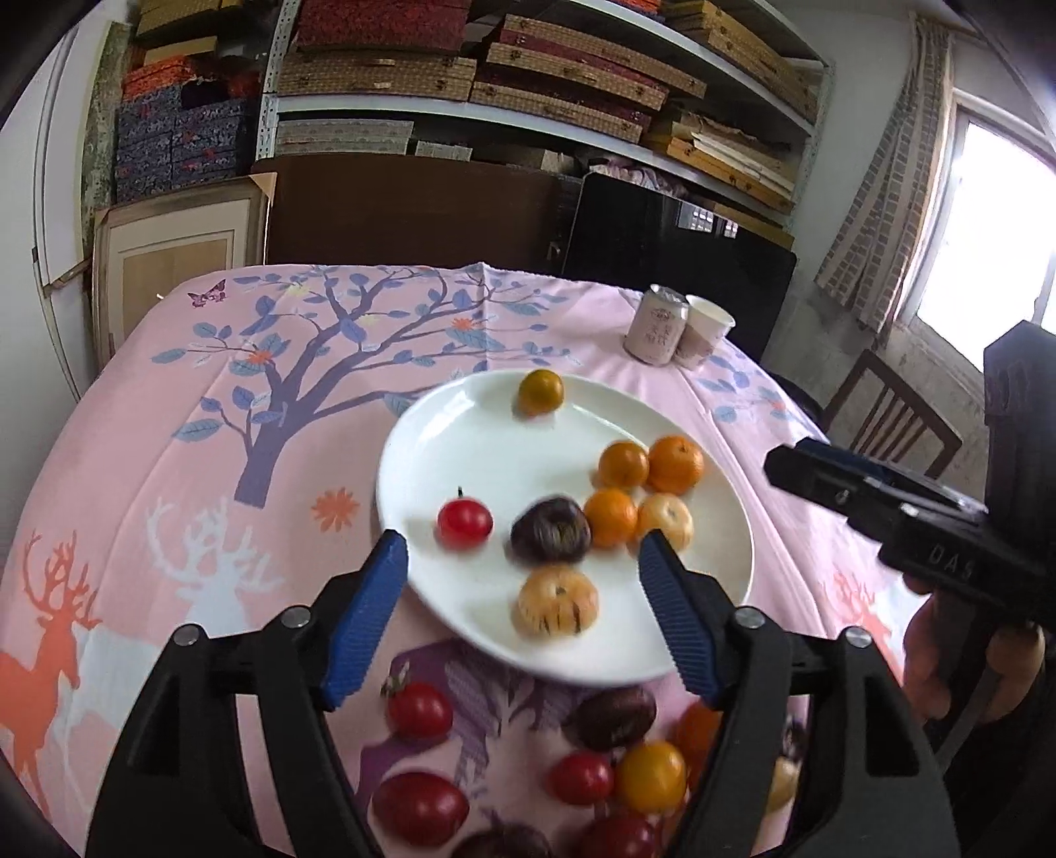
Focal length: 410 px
Prompt: Is it true or false that the paper cup lies on the side of the small red tomato at (x=463, y=523) opposite the right?
A. false B. true
Response: A.

Prompt: If a robot correctly reported which side of the paper cup the small red tomato at (x=463, y=523) is on, what did it report, right or left?
A. right B. left
Response: B.

Prompt: If a torch held at the camera lights two identical objects, which ends up lit more strongly, the small red tomato at (x=463, y=523) or the paper cup?
A. the small red tomato B. the paper cup
Response: A.

Prompt: For which would a laser rangefinder at the camera measure a shorter light flight time: the paper cup or the small red tomato at (x=463, y=523)?
A. the paper cup B. the small red tomato
Response: B.

